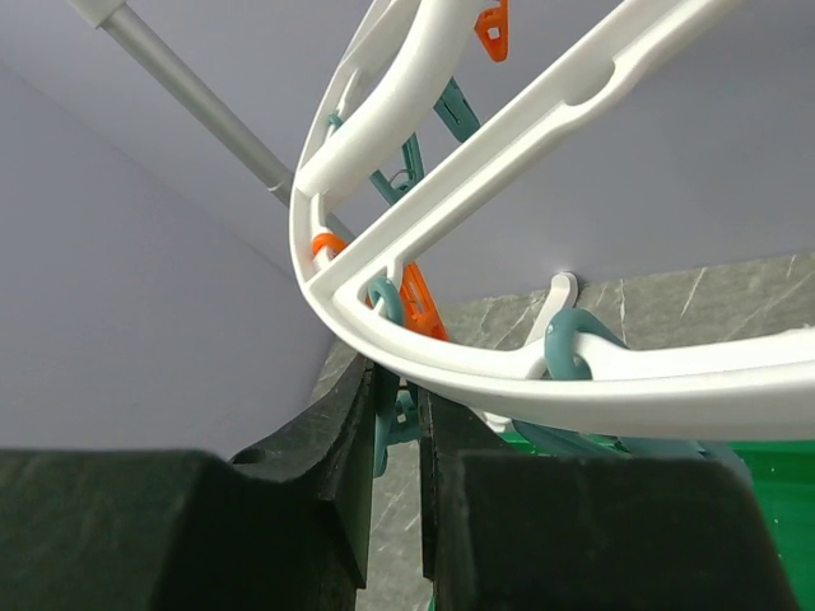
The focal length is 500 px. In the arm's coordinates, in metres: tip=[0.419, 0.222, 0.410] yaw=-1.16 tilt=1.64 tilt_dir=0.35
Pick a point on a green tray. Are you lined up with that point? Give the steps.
Green tray: at (782, 467)
Spot straight below the gripper: (399, 364)
Error right in the picture: about 0.075 m
Error up in the picture: about 0.089 m, after correcting for the viewing angle (in raw pixels, the point is below the landing spot)
Picture right, in the arm's axes = (cos(yaw), sin(yaw)) = (cos(-1.16), sin(-1.16)) = (0.399, -0.917)
Picture up, in the arm's axes = (-sin(yaw), cos(yaw)) = (0.917, 0.399)
Move = error right * picture right + error up * picture up = 0.075 * (0.399, -0.917) + 0.089 * (0.917, 0.399) = (0.112, -0.033) m
Goal = tip + move = (0.419, 0.222) + (0.112, -0.033) = (0.531, 0.189) m
Length of the move = sqrt(0.112^2 + (-0.033)^2) = 0.117 m
Lined up (within 0.02 m)? 0.117 >= 0.02, so no
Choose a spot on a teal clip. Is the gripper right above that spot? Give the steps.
Teal clip: at (453, 111)
Spot straight below the gripper: (399, 364)
Error right in the picture: about 0.037 m
Error up in the picture: about 0.096 m
Picture right, in the arm's axes = (cos(yaw), sin(yaw)) = (cos(-1.16), sin(-1.16)) = (0.399, -0.917)
Picture up, in the arm's axes = (-sin(yaw), cos(yaw)) = (0.917, 0.399)
Move = error right * picture right + error up * picture up = 0.037 * (0.399, -0.917) + 0.096 * (0.917, 0.399) = (0.103, 0.004) m
Goal = tip + move = (0.419, 0.222) + (0.103, 0.004) = (0.522, 0.226) m
Length of the move = sqrt(0.103^2 + 0.004^2) = 0.103 m
Lined up (within 0.02 m)? 0.103 >= 0.02, so no
